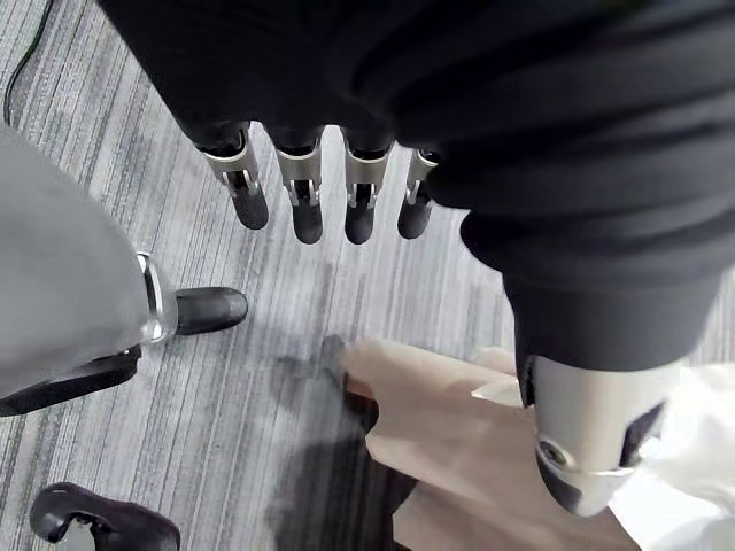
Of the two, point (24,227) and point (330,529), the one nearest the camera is point (24,227).
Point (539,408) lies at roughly 94 mm from the camera.
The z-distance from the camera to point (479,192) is 61 mm.
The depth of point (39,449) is 461 mm.
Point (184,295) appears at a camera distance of 489 mm.
